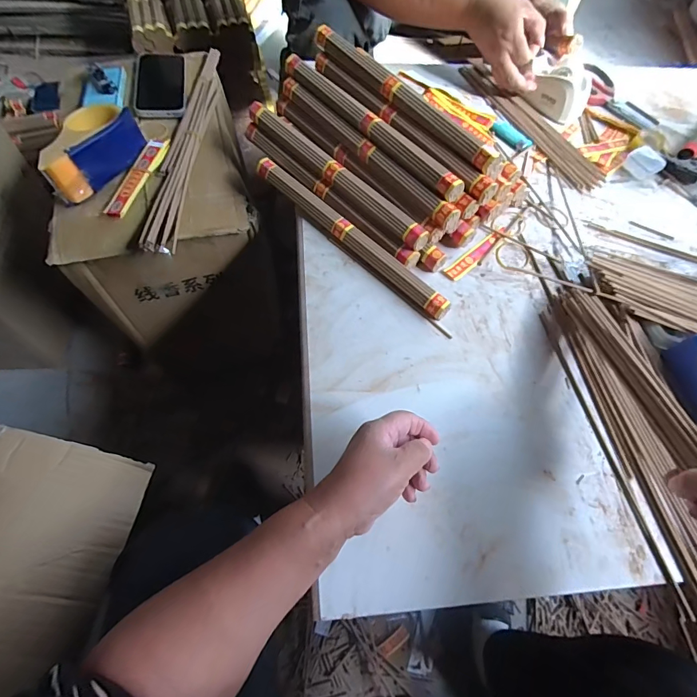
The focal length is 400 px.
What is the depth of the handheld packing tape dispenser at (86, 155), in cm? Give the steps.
Edge pixels: (47, 180), (134, 116)
Real span ≈ 15.1 cm
Apparent span = √((134 − 47)² + (180 − 116)²) = 108 px
Depth = focal length × real span / apparent span = 400 × 15.1 / 108 = 55.9 cm
